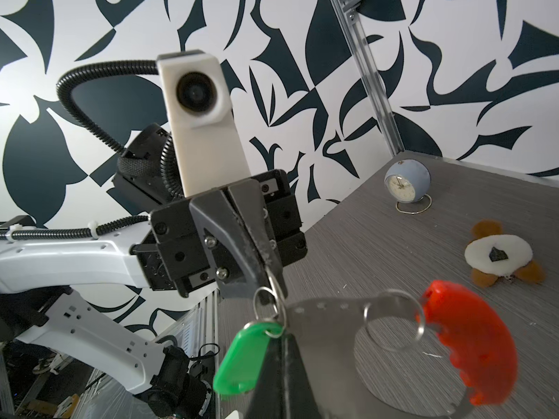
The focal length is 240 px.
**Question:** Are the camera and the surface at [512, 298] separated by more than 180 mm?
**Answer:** Yes

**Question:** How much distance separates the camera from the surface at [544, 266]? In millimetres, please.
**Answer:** Roughly 319 mm.

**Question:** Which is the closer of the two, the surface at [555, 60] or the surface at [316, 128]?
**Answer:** It looks like the surface at [555, 60] is nearer.

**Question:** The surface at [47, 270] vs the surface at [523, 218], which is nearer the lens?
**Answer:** The surface at [47, 270] is closer to the camera.

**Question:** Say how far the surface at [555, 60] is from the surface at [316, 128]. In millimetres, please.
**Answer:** Close to 459 mm.

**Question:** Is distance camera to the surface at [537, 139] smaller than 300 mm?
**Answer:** No

